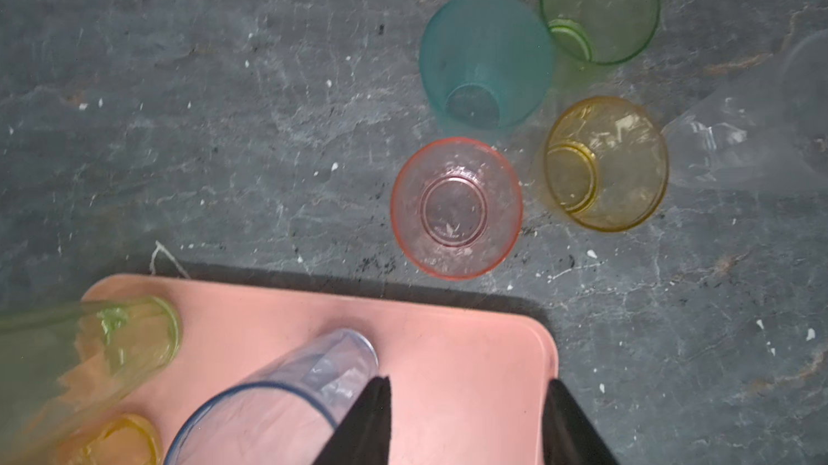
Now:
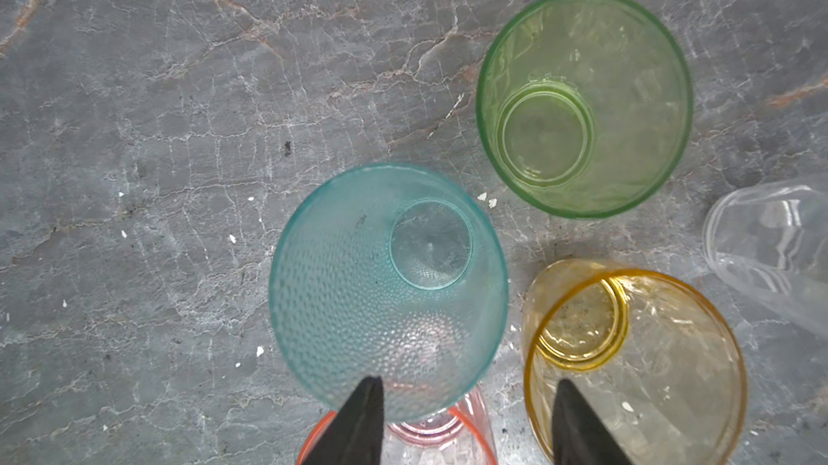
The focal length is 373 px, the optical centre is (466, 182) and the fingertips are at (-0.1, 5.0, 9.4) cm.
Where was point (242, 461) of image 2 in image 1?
[306, 244]
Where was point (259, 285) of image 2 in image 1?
[343, 119]
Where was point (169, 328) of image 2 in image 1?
[268, 138]
